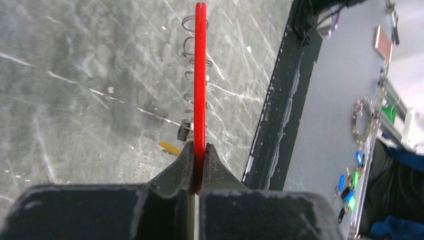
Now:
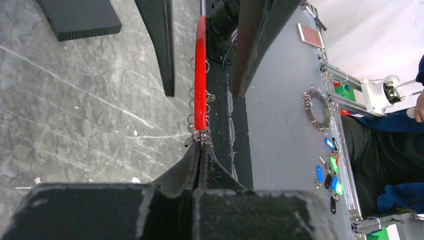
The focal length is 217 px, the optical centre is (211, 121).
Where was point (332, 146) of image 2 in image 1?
[360, 162]
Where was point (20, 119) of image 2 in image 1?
[110, 18]
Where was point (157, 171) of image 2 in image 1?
[215, 125]
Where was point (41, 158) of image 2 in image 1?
[119, 68]
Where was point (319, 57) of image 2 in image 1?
[381, 70]
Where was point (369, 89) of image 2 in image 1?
[413, 120]
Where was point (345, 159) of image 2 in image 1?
[365, 178]
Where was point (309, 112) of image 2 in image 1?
[354, 121]
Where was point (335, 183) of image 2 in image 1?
[350, 196]
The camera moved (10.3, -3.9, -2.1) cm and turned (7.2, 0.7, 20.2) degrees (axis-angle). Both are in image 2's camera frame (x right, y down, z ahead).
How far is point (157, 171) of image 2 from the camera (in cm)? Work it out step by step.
In image 1: (215, 125)
Lens distortion: small
Corrected for the turn = (215, 125) rotated by (-7.2, -0.7, -20.2) degrees = (218, 151)
Parallax in x = 218 - 157 = 61 px
Pixels from centre = 218 - 211 = 7 px
Depth = (focal length * move right - pixels from centre * move ahead) / parallax = (217 * 10.3 - 7 * (-2.1)) / 61 = (2235.1 - (-14.7)) / 61 = 2249.8 / 61 = 36.9 cm
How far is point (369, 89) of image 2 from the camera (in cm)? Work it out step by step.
In image 1: (413, 120)
Lens distortion: small
Corrected for the turn = (413, 120) rotated by (-7.2, -0.7, -20.2) degrees = (398, 79)
Parallax in x = 398 - 369 = 29 px
Pixels from centre = 398 - 211 = 187 px
Depth = (focal length * move right - pixels from centre * move ahead) / parallax = (217 * 10.3 - 187 * (-2.1)) / 29 = (2235.1 - (-392.7)) / 29 = 2627.8 / 29 = 90.6 cm
